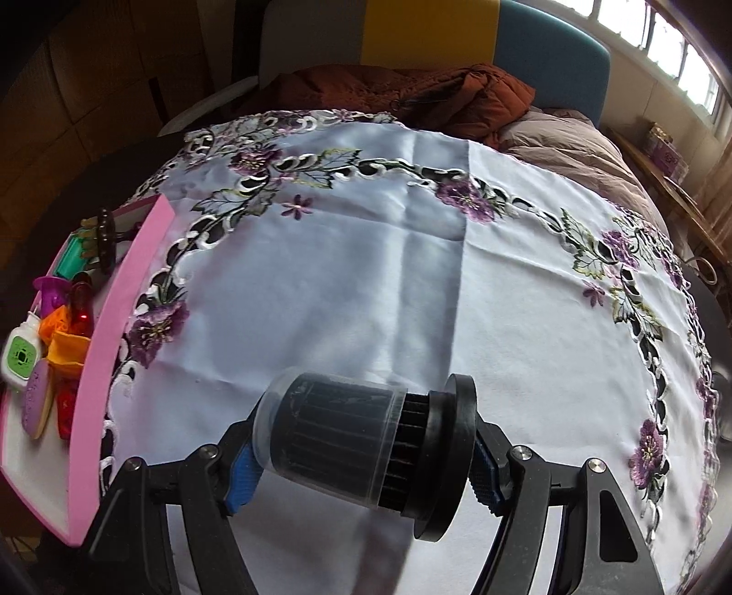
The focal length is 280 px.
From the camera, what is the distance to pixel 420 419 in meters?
0.083

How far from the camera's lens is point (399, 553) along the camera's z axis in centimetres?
10.1

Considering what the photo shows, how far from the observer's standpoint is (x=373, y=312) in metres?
0.168

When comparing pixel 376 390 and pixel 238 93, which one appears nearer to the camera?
pixel 376 390

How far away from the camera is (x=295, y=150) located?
0.266 m

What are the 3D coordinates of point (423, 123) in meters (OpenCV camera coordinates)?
(0.118, -0.389, 0.448)

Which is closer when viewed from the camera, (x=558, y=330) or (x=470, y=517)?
(x=470, y=517)

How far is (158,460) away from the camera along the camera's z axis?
0.116 meters

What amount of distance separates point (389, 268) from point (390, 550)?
0.551 feet

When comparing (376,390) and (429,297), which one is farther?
(429,297)

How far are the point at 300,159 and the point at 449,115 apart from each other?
0.368 meters

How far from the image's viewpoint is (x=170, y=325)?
0.162 metres

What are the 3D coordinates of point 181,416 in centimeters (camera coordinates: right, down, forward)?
(-10.6, 5.5, 13.1)

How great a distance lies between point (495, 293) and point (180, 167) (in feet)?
1.294

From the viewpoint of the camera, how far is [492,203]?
0.230 metres

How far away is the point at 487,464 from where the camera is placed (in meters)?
0.072

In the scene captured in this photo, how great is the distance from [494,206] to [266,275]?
0.208 metres

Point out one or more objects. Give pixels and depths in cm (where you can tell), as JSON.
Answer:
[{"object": "white embroidered tablecloth", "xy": [366, 275], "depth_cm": 18.2}, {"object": "pink box", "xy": [119, 330]}, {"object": "black ribbed cylinder", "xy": [339, 435], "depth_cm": 8.1}]
